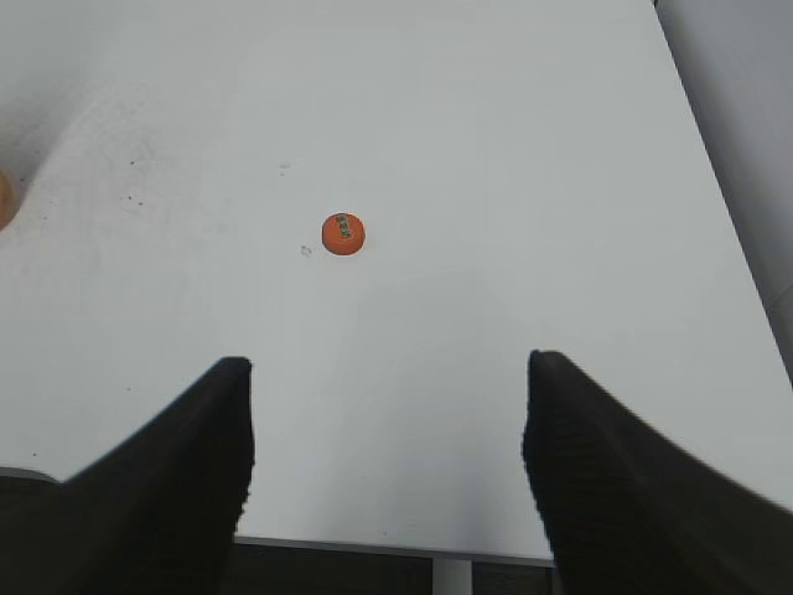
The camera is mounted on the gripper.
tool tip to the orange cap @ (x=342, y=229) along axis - 0.29m
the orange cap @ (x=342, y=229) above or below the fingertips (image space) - above
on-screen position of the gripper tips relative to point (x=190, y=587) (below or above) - above
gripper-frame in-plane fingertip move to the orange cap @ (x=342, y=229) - left: 0.03m; down: 0.07m
